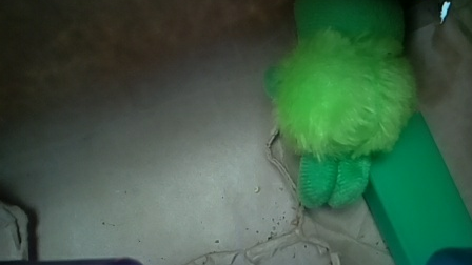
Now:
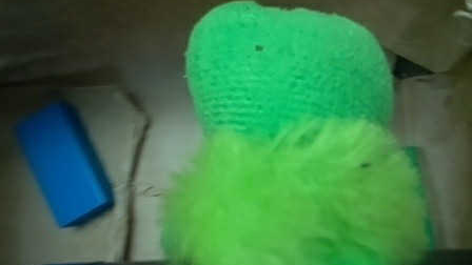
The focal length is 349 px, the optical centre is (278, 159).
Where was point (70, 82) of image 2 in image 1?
out of view
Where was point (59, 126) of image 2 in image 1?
out of view
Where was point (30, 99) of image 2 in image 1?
out of view
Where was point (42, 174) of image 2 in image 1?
out of view
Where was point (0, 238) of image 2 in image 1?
out of view
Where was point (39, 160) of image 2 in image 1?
out of view
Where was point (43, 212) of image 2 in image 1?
out of view
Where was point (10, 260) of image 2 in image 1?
out of view
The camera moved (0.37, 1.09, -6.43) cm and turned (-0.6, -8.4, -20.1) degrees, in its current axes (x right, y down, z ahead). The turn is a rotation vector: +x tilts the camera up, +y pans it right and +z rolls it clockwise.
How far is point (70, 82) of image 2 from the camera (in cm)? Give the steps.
Same point in image 1: out of view, so can't triangulate
Estimated depth ≈ 20.4 cm
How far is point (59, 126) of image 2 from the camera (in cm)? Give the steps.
Same point in image 1: out of view, so can't triangulate
Estimated depth ≈ 19.0 cm
